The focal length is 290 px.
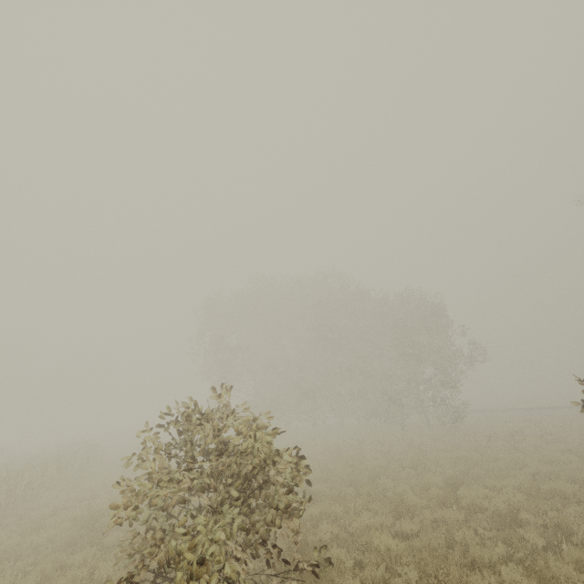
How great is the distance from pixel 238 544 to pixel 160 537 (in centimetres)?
126

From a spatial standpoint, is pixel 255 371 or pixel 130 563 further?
pixel 255 371

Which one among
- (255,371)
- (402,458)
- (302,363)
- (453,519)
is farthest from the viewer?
(255,371)

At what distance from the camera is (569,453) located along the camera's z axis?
1276 centimetres

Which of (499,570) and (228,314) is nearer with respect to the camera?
(499,570)

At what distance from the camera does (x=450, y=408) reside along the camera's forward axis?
22.8 m

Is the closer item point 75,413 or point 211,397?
point 211,397

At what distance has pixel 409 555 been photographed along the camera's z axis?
21.1 feet

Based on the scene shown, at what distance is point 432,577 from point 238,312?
31.8 m

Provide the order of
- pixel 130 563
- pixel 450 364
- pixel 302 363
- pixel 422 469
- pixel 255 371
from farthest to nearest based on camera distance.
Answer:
pixel 255 371 → pixel 302 363 → pixel 450 364 → pixel 422 469 → pixel 130 563

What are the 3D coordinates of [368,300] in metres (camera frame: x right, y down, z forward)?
(7.47, 0.85, 28.64)

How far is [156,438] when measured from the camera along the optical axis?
5395 millimetres

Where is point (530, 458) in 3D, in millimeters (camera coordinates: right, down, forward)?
(10055, 7018, 12305)

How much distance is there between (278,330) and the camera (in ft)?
110

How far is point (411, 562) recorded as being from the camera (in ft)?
18.9

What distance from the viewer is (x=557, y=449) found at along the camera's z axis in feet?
47.3

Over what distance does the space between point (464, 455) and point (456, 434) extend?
830cm

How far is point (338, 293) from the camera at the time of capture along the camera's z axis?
30.0 m

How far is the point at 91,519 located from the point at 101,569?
4.51 metres
